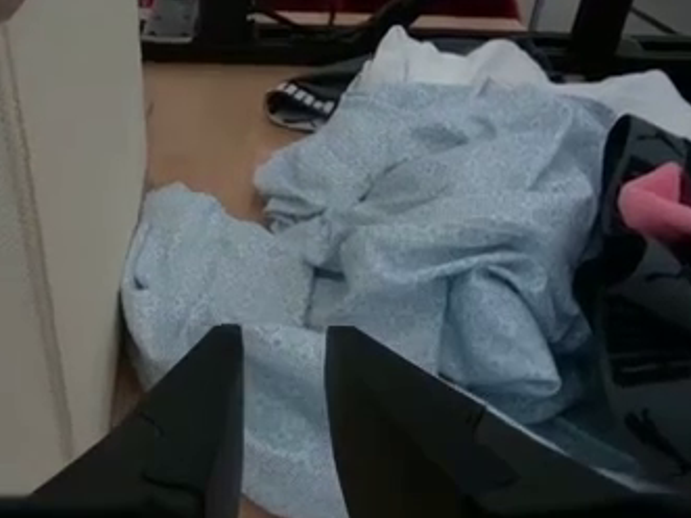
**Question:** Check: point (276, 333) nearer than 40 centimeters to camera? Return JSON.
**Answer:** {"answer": true}

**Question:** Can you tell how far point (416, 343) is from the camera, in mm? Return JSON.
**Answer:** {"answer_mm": 274}

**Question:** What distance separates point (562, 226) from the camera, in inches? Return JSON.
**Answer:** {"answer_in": 11.3}

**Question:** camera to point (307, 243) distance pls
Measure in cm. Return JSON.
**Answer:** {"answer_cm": 35.7}

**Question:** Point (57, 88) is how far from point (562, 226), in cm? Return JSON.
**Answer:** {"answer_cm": 20.4}

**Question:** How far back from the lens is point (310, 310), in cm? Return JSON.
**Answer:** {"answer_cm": 32.5}

